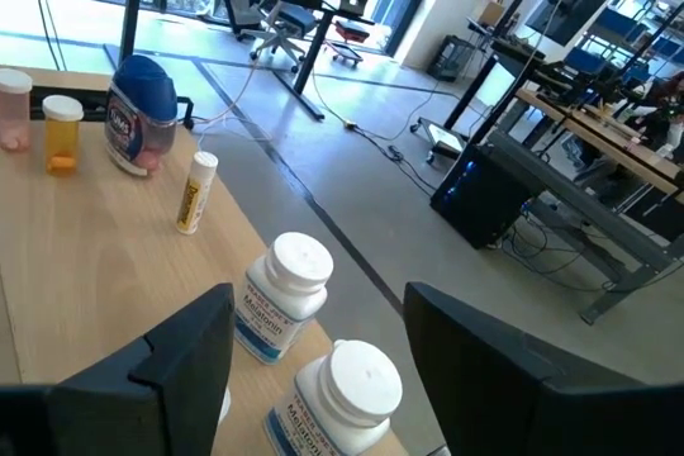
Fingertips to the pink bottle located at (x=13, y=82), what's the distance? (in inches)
Approximately 12.5 in.
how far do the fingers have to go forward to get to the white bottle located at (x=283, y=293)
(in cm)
11.3 cm.
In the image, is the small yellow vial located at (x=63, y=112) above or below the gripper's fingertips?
In the image, the small yellow vial located at (x=63, y=112) is above the gripper's fingertips.
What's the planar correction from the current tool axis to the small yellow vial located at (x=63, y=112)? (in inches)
It's 7.1 in to the left and 1.2 in up in the gripper's frame.
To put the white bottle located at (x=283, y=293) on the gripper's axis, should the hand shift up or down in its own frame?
In the tool frame, the vertical direction toward the white bottle located at (x=283, y=293) is down.
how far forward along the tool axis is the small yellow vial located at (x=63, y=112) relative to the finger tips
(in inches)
Approx. 8.7 in.
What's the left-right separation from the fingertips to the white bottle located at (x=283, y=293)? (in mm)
It comes to 13 mm to the left.
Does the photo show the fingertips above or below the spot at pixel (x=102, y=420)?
The fingertips appear above the spot at pixel (x=102, y=420) in the photo.
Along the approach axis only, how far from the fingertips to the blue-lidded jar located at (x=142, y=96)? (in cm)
Still 23.9 cm.
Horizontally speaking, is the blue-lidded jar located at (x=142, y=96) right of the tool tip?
nope
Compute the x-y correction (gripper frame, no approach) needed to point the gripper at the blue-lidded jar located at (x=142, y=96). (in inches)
The in-plane displacement from the gripper axis to the blue-lidded jar located at (x=142, y=96) amounts to 4.9 in to the left and 1.5 in up.
